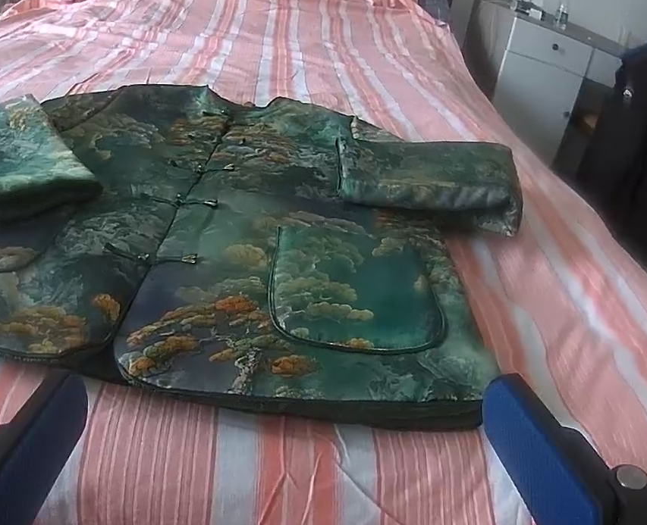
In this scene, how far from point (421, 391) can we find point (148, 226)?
300mm

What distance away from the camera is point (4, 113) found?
1.721ft

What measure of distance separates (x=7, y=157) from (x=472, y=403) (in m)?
0.544

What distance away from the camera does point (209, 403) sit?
31.0cm

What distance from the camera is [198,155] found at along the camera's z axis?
0.606 meters

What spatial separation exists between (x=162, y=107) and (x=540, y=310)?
0.625 metres

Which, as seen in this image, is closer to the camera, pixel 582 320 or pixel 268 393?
pixel 268 393

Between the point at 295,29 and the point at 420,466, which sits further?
the point at 295,29

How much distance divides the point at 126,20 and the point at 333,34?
2.319ft

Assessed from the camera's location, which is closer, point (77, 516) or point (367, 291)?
point (77, 516)

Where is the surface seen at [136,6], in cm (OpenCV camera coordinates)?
(-64.8, -90.7, 138.3)

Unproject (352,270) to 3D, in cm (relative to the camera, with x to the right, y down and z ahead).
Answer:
(2.6, 0.8, 43.0)

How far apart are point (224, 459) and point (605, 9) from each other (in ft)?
9.302

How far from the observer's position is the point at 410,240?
1.625 ft

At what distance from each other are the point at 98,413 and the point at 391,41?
1622 millimetres

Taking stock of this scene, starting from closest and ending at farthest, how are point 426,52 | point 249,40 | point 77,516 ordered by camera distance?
point 77,516, point 249,40, point 426,52

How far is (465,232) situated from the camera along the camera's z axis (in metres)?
0.552

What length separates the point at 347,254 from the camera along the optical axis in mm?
447

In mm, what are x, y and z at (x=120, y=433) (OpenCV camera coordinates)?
(-138, 121, 290)

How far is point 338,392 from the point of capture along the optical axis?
1.042 ft

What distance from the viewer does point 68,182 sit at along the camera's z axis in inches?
17.12

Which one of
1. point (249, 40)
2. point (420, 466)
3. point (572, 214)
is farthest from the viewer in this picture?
point (249, 40)

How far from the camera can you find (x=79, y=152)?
1.797 feet
